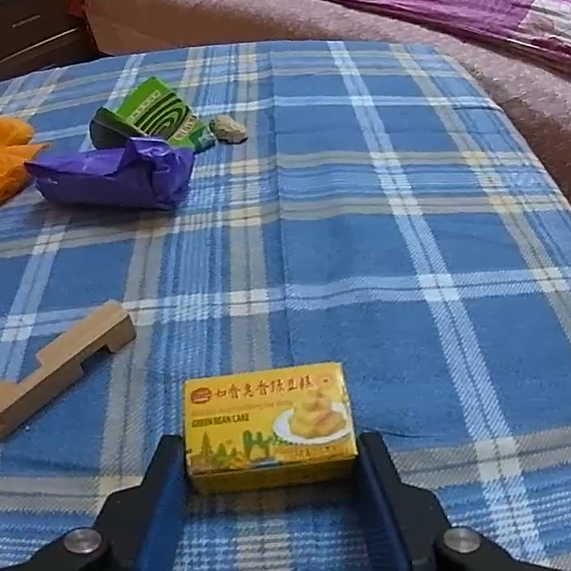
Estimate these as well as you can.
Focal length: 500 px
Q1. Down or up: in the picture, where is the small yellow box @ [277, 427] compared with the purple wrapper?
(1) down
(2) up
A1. 1

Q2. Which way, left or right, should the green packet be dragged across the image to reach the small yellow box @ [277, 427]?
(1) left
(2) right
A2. 2

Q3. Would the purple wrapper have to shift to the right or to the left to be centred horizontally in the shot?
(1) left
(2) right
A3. 2

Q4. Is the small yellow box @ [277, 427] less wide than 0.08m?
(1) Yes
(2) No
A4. 1

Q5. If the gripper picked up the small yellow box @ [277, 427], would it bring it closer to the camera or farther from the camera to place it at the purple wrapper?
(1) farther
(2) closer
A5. 1

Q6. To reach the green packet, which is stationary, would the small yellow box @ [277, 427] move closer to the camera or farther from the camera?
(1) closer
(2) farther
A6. 2

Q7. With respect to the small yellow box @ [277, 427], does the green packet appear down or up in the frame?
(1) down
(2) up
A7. 2

